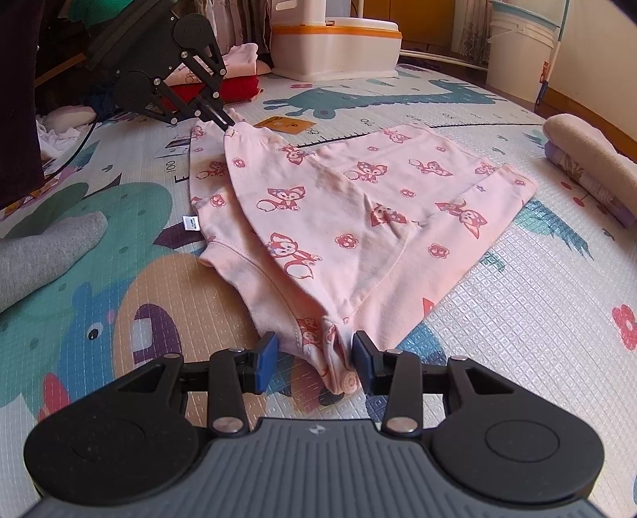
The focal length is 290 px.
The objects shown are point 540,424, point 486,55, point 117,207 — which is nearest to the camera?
point 540,424

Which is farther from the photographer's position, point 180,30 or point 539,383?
point 180,30

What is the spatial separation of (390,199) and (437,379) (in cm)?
21.6

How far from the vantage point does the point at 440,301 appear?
0.194 m

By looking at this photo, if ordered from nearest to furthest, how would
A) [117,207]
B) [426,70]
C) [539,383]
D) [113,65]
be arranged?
[539,383] < [113,65] < [117,207] < [426,70]

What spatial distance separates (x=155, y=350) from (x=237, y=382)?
12.8cm

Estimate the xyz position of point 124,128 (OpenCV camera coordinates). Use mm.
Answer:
(-434, -320, 519)

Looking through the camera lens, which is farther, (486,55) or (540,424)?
(486,55)

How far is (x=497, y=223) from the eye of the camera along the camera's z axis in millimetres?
248

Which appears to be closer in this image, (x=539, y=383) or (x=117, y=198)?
(x=539, y=383)

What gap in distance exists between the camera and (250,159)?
1.012 feet

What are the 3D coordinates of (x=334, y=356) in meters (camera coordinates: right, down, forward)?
(0.010, 0.044, 0.145)

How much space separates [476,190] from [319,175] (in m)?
0.173

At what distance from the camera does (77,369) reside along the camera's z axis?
0.501 feet

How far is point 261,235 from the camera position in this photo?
0.224 m

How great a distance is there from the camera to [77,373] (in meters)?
0.151

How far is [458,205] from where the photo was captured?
0.261 metres

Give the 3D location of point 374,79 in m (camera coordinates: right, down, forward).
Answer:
(0.173, -0.544, 0.715)

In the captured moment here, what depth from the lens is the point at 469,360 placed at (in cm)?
8.2

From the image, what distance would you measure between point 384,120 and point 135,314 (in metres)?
0.457

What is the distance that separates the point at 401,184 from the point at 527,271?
15.5cm

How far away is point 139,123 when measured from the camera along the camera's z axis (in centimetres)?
52.6

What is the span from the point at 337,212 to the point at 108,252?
222 mm
